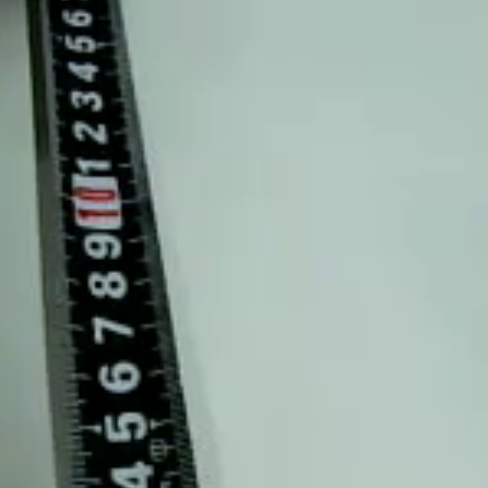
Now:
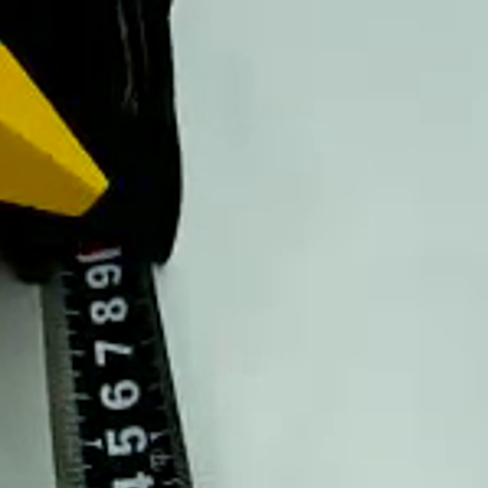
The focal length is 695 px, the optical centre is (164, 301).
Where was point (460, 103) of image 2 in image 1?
out of view
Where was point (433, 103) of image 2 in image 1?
out of view
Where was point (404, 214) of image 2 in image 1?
out of view
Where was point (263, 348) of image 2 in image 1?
[231, 32]
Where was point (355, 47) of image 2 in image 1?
out of view
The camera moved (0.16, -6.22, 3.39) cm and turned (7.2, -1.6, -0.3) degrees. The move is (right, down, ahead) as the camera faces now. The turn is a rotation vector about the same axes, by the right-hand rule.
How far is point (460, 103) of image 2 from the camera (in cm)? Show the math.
In image 1: out of view, so can't triangulate
Depth by eye ≈ 19.3 cm
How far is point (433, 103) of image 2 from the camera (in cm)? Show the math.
In image 1: out of view, so can't triangulate
Depth by eye ≈ 19.3 cm
